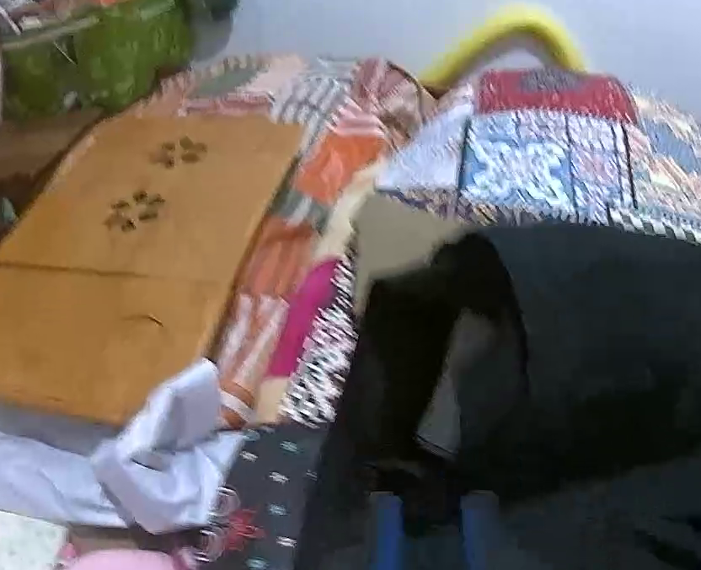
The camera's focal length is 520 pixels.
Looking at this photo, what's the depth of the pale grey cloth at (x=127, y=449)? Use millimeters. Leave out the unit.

327

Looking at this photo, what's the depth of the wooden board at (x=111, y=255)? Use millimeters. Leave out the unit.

519

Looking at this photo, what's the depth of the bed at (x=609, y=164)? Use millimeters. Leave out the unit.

586

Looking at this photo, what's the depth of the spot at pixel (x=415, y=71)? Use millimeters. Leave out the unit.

1480

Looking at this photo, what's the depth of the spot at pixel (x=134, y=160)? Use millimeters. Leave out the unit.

660

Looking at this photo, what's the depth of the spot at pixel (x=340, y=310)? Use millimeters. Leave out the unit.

416

